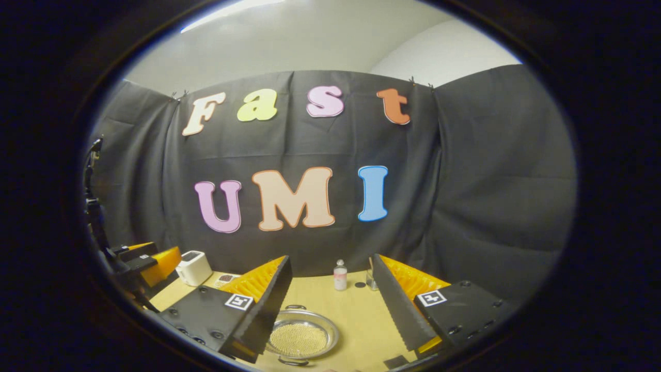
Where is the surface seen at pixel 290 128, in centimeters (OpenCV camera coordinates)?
(-20.1, -35.1, 76.9)

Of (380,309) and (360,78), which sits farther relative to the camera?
(360,78)

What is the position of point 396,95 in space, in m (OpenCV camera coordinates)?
(0.416, -0.678, 0.831)

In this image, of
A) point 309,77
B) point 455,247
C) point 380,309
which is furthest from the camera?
point 309,77

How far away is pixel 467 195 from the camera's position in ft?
2.001

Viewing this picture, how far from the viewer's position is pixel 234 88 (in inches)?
25.84

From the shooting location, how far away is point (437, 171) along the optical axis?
0.827 meters

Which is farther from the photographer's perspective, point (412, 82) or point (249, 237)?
point (412, 82)

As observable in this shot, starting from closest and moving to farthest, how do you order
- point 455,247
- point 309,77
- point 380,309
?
point 380,309 → point 455,247 → point 309,77

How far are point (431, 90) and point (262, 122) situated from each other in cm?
116.2

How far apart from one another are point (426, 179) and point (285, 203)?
2.589 ft

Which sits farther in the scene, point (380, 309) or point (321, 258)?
point (321, 258)

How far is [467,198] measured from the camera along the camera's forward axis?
1.982 feet

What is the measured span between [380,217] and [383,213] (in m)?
0.030

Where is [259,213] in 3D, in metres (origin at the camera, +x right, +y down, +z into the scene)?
(-0.347, 0.128, 0.746)

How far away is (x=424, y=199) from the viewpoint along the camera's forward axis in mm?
855

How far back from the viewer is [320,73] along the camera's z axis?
31.25 inches

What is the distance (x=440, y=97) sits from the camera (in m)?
0.760

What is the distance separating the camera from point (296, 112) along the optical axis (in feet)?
2.536

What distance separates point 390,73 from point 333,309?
206.7 centimetres

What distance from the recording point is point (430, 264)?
771 mm

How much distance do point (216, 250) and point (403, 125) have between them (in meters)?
1.343

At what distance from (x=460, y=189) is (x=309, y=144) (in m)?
0.822
